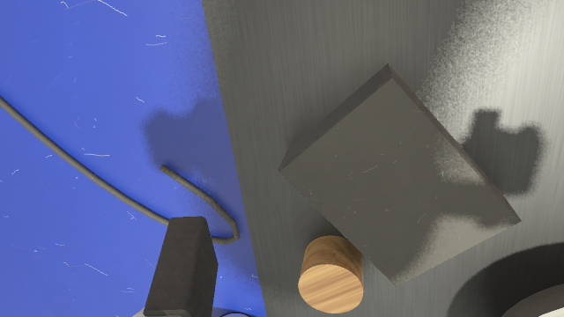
How far is pixel <41, 236> from the end of the gripper fingers?
[A] 257 millimeters
[B] 65 millimeters
[C] 163 millimeters
[D] 103 millimeters
Answer:
A
remaining gripper advance to the box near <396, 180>?
[A] 99 millimeters
[B] 46 millimeters
Answer:
B
Do you know how far the fingertips are from the cylinder?
[A] 90 millimeters
[B] 145 millimeters
Answer:
A
